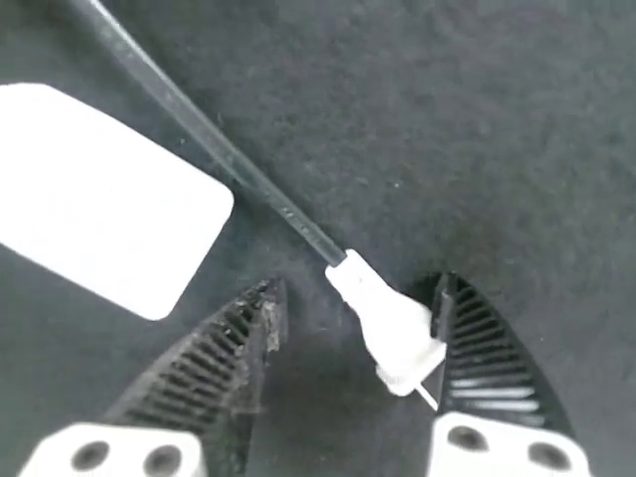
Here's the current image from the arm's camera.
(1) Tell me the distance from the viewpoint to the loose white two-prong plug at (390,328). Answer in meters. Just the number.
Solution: 0.115
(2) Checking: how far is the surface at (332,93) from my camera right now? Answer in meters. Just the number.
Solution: 0.104
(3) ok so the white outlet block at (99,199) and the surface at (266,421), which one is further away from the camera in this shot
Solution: surface at (266,421)
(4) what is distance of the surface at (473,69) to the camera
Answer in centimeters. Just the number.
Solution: 10.6
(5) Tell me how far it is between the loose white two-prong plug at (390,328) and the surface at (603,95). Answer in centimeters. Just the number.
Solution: 7.9
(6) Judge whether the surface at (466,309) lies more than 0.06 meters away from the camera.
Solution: Yes.
